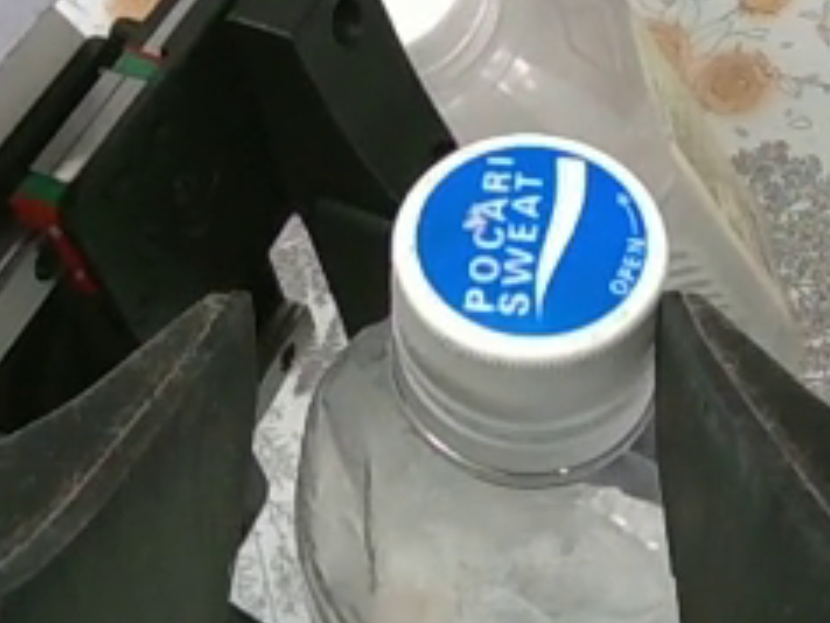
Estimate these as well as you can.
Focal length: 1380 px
Q: Does the white cap at (527, 239) exceed the width that fits between gripper fingers opened to 5cm?
Options: Yes | No
A: No
Q: how far and which way, in camera directions (left/right, up/down, forward/back), is the slim bottle at (481, 519) from the white cap at (527, 239)?
Options: 0.4cm to the left, then 3.7cm up, then 2.6cm forward | 0.4cm to the left, then 3.7cm down, then 2.6cm forward
A: 0.4cm to the left, then 3.7cm down, then 2.6cm forward
